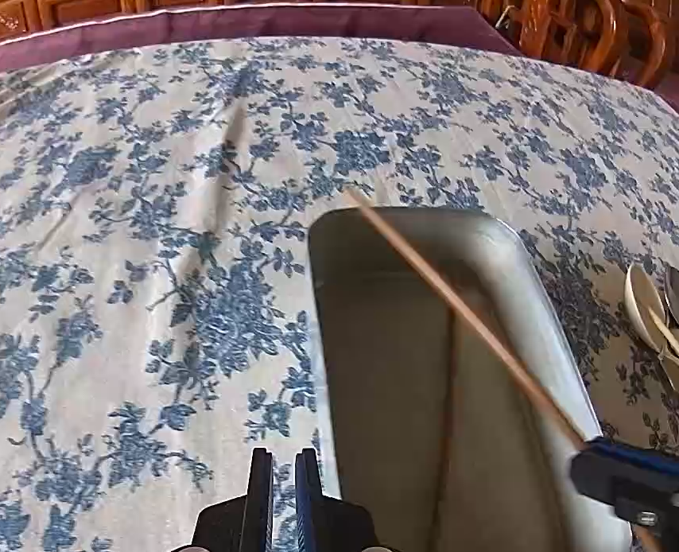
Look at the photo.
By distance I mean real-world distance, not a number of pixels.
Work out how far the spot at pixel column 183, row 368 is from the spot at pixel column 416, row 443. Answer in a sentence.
distance from the spot at pixel column 183, row 368 to the spot at pixel column 416, row 443 is roughly 12.8 centimetres
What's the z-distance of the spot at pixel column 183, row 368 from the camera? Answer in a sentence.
In this image, the depth of the spot at pixel column 183, row 368 is roughly 24.8 centimetres.
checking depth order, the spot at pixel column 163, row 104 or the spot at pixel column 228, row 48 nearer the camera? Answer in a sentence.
From the camera's viewpoint, the closer of the spot at pixel column 163, row 104 and the spot at pixel column 228, row 48 is the spot at pixel column 163, row 104.
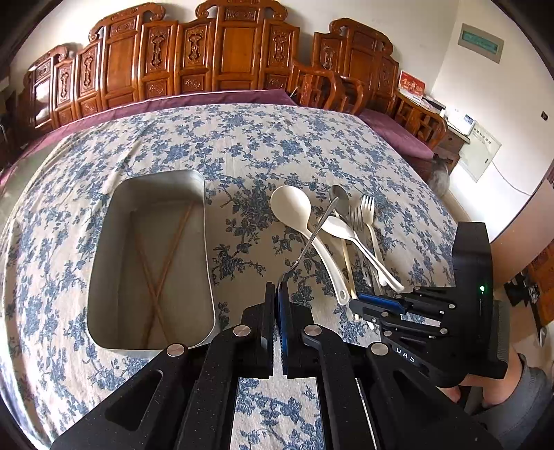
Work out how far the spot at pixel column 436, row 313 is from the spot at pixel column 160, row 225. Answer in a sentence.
distance from the spot at pixel column 436, row 313 to the spot at pixel column 160, row 225 is roughly 33.6 centimetres
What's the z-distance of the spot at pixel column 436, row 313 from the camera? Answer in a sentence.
In this image, the depth of the spot at pixel column 436, row 313 is roughly 15.6 centimetres.
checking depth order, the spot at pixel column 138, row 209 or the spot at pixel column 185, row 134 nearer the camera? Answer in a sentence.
From the camera's viewpoint, the closer of the spot at pixel column 138, row 209 and the spot at pixel column 185, row 134 is the spot at pixel column 138, row 209.
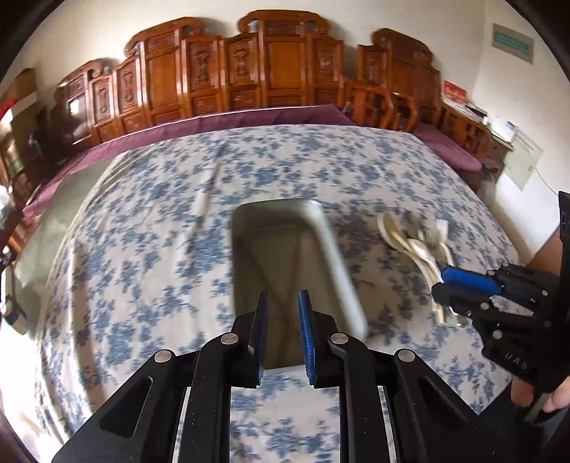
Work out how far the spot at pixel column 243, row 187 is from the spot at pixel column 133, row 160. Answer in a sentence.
distance from the spot at pixel column 243, row 187 to the spot at pixel column 133, row 160 is roughly 39.6 centimetres
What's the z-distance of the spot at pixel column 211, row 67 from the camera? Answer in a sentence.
In this image, the depth of the spot at pixel column 211, row 67 is roughly 87.6 centimetres.
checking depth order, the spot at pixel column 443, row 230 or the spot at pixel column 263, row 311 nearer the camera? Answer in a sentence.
From the camera's viewpoint, the closer of the spot at pixel column 443, row 230 and the spot at pixel column 263, row 311 is the spot at pixel column 263, row 311.
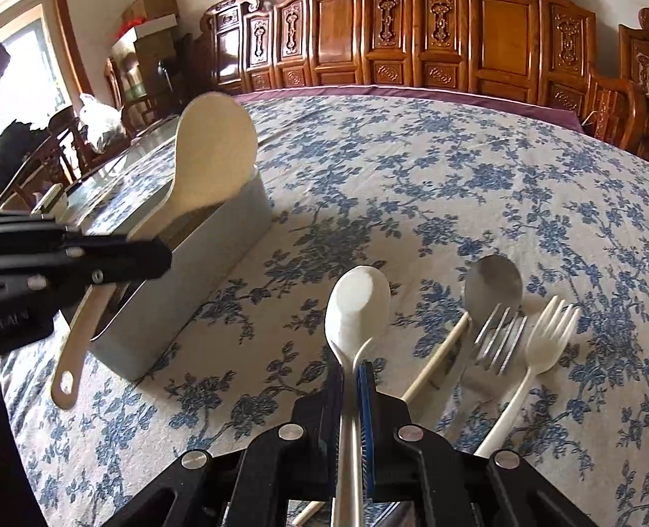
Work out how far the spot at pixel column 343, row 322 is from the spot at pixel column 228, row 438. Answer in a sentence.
distance from the spot at pixel column 343, row 322 to the spot at pixel column 228, row 438 is roughly 10.1 centimetres
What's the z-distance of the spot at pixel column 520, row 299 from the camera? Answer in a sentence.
In this image, the depth of the spot at pixel column 520, row 299 is roughly 17.4 centimetres.
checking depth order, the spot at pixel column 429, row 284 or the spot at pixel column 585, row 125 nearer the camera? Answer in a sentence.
From the camera's viewpoint, the closer of the spot at pixel column 429, row 284 and the spot at pixel column 585, row 125 is the spot at pixel column 429, row 284.
